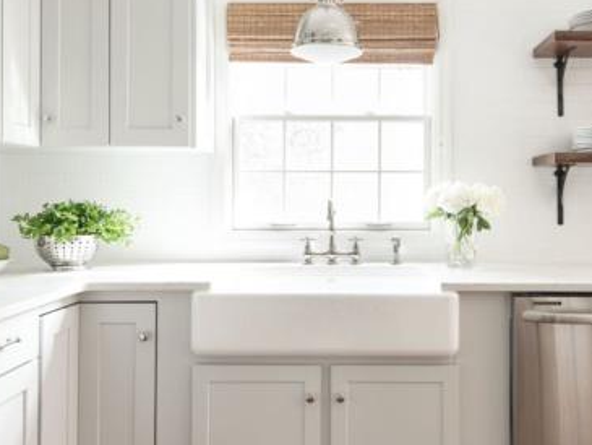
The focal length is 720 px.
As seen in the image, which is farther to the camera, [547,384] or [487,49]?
[487,49]

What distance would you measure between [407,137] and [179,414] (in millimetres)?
1493

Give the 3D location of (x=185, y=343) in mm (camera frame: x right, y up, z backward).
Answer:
(-367, -407, -2509)

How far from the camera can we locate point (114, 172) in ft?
10.5

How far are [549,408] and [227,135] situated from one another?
5.63ft

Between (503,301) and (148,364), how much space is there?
48.1 inches

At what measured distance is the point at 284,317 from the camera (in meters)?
2.34

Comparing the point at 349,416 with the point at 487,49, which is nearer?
the point at 349,416

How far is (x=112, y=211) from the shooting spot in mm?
2994

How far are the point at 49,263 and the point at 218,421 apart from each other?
3.06ft

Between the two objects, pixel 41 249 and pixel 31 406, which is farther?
pixel 41 249

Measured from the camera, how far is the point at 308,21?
2.27 m

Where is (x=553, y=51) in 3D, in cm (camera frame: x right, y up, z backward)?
(105, 70, -284)

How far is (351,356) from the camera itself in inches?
94.0

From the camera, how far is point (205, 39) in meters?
3.00

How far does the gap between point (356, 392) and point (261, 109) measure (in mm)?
1364

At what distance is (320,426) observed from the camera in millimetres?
2441

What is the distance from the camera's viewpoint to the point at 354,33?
7.53 ft

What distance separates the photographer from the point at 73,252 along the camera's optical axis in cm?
285

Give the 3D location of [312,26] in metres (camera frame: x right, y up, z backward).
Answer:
(0.05, 0.61, -2.25)

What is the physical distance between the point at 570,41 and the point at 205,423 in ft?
6.36
